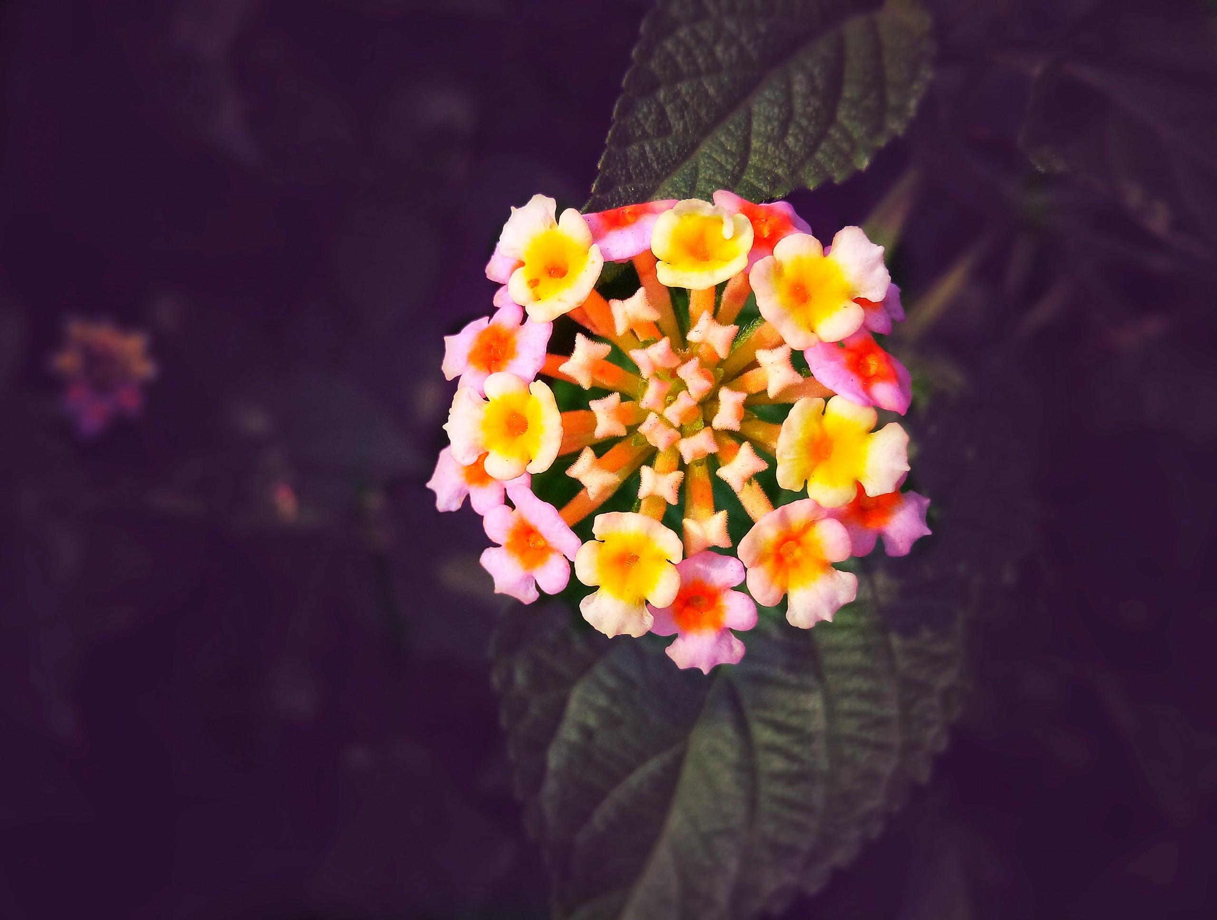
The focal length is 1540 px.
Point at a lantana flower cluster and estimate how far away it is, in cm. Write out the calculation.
Location: (684, 417)
Endpoints: (447, 345), (925, 502)
Size in pixels = sqrt((925 - 447)^2 + (502 - 345)^2) = 503 px
True size ≈ 3.5 cm
Distance from the camera = focal length * true size / size in pixels = 1540 * 3.5 / 503 = 10.7 cm
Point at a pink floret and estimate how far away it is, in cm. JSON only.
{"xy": [713, 597], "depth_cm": 10.8}
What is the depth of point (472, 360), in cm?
11.0
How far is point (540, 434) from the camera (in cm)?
10.4
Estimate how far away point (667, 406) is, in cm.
10.9
